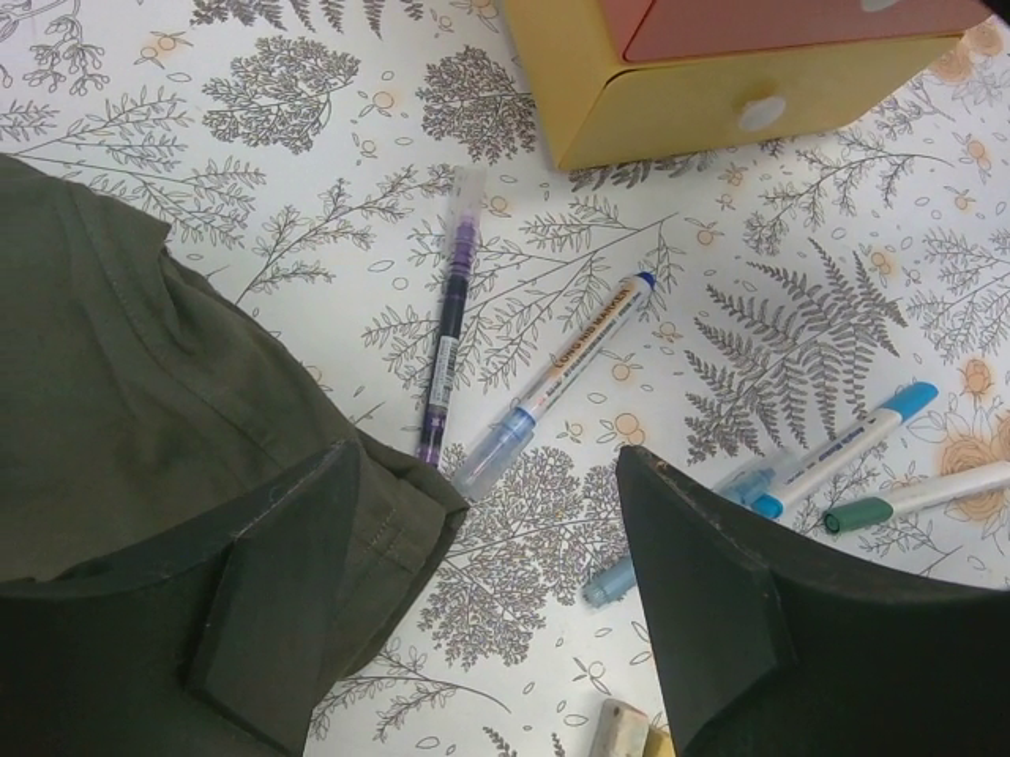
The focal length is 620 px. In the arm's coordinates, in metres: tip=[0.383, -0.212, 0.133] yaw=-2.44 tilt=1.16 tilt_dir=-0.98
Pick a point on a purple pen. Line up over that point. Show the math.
Purple pen: at (467, 182)
Going straight down, the gripper lands at: (430, 493)
Gap right in the picture: about 0.014 m
Gap up in the picture: about 0.142 m
Picture right, in the arm's axes = (cos(yaw), sin(yaw)) = (cos(-2.44), sin(-2.44)) = (-0.764, -0.645)
Picture up, in the arm's axes = (-sin(yaw), cos(yaw)) = (0.645, -0.764)
Move = gap right * picture right + gap up * picture up = 0.014 * (-0.764, -0.645) + 0.142 * (0.645, -0.764) = (0.081, -0.118) m
Target = tip + move = (0.383, -0.212) + (0.081, -0.118) = (0.464, -0.330) m
Length of the move = sqrt(0.081^2 + (-0.118)^2) = 0.143 m
Lined up before moving (within 0.02 m)? 0.143 >= 0.02, so no
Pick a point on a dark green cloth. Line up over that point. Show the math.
Dark green cloth: at (152, 406)
Going straight down, the gripper lands at: (430, 493)
Gap right in the picture: about -0.095 m
Gap up in the picture: about 0.024 m
Picture right, in the arm's axes = (cos(yaw), sin(yaw)) = (cos(-2.44), sin(-2.44)) = (-0.764, -0.645)
Picture up, in the arm's axes = (-sin(yaw), cos(yaw)) = (0.645, -0.764)
Move = gap right * picture right + gap up * picture up = -0.095 * (-0.764, -0.645) + 0.024 * (0.645, -0.764) = (0.088, 0.043) m
Target = tip + move = (0.383, -0.212) + (0.088, 0.043) = (0.471, -0.169) m
Length of the move = sqrt(0.088^2 + 0.043^2) = 0.098 m
Lined up before moving (within 0.02 m)? 0.098 >= 0.02, so no
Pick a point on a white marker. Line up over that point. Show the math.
White marker: at (864, 434)
Going straight down, the gripper lands at: (430, 493)
Gap right in the picture: about 0.211 m
Gap up in the picture: about 0.035 m
Picture right, in the arm's axes = (cos(yaw), sin(yaw)) = (cos(-2.44), sin(-2.44)) = (-0.764, -0.645)
Picture up, in the arm's axes = (-sin(yaw), cos(yaw)) = (0.645, -0.764)
Move = gap right * picture right + gap up * picture up = 0.211 * (-0.764, -0.645) + 0.035 * (0.645, -0.764) = (-0.139, -0.163) m
Target = tip + move = (0.383, -0.212) + (-0.139, -0.163) = (0.244, -0.375) m
Length of the move = sqrt((-0.139)^2 + (-0.163)^2) = 0.214 m
Lined up before moving (within 0.02 m)? 0.214 >= 0.02, so no
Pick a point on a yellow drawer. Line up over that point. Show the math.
Yellow drawer: at (608, 109)
Going straight down, the gripper lands at: (430, 493)
Gap right in the picture: about 0.062 m
Gap up in the picture: about 0.154 m
Picture right, in the arm's axes = (cos(yaw), sin(yaw)) = (cos(-2.44), sin(-2.44)) = (-0.764, -0.645)
Picture up, in the arm's axes = (-sin(yaw), cos(yaw)) = (0.645, -0.764)
Move = gap right * picture right + gap up * picture up = 0.062 * (-0.764, -0.645) + 0.154 * (0.645, -0.764) = (0.052, -0.158) m
Target = tip + move = (0.383, -0.212) + (0.052, -0.158) = (0.435, -0.370) m
Length of the move = sqrt(0.052^2 + (-0.158)^2) = 0.166 m
Lined up before moving (within 0.02 m)? 0.166 >= 0.02, so no
